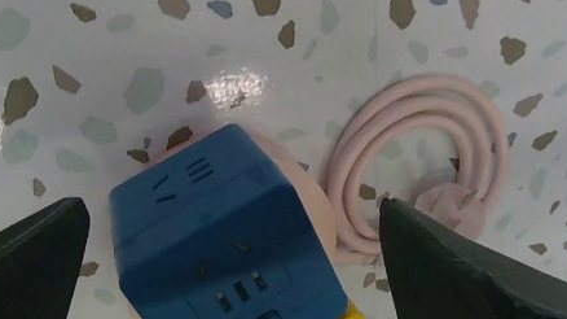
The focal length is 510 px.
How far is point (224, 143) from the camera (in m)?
0.186
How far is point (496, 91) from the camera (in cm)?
28.2
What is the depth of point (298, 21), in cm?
22.9
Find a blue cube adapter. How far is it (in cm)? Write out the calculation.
Location: (227, 271)
Opposite edges: (135, 308), (305, 211)
Apparent span = √((305 − 135)² + (308 − 211)²) = 196 px
Real span ≈ 5.8 cm
Depth = focal length × real span ÷ apparent span = 510 × 5.8 ÷ 196 = 15.1 cm
